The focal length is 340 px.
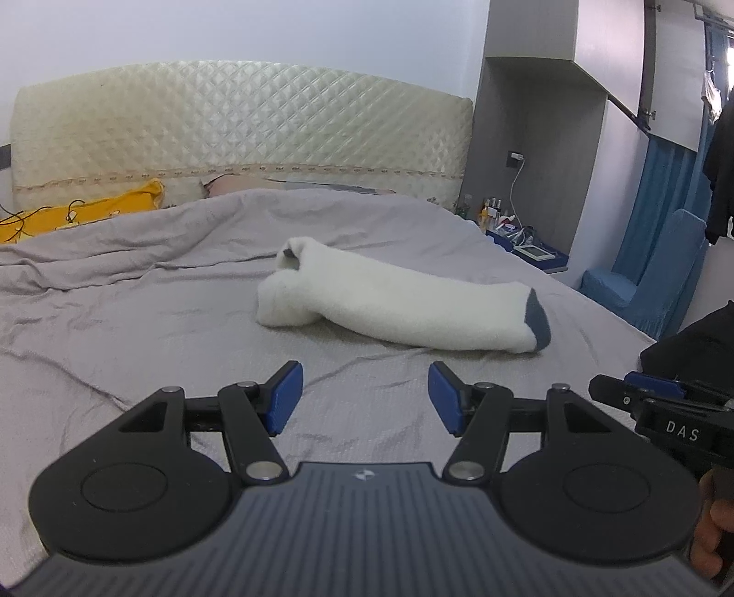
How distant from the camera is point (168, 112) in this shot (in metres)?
0.87

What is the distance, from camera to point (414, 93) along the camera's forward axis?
1.27 metres

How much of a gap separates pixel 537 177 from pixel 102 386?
6.093 feet

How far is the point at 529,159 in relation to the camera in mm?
1585

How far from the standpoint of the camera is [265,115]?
104.5 centimetres

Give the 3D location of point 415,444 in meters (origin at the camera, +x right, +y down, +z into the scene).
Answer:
(0.055, 0.193, 0.384)

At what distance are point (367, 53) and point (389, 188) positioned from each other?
58.3 centimetres

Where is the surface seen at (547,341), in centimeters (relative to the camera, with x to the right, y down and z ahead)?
(31.0, 10.1, 54.7)

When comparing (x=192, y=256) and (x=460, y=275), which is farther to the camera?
(x=460, y=275)

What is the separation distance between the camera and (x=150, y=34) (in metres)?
0.75

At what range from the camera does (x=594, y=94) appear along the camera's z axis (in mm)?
1170

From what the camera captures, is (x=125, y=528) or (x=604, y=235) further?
(x=604, y=235)

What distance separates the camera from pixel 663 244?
43.61 inches

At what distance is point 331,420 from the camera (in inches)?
16.14

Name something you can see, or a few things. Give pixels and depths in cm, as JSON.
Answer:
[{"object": "white fleece garment", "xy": [395, 303], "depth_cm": 56.7}, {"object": "yellow pillow", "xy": [83, 216], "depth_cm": 73.3}, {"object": "grey bed", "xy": [138, 322], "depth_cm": 52.2}, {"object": "quilted cream headboard", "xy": [239, 133], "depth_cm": 103.0}, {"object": "blue chair", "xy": [661, 276], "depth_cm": 116.7}]

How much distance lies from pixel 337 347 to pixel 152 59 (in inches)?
44.27

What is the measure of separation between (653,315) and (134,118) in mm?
2302

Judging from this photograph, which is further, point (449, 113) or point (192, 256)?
point (449, 113)
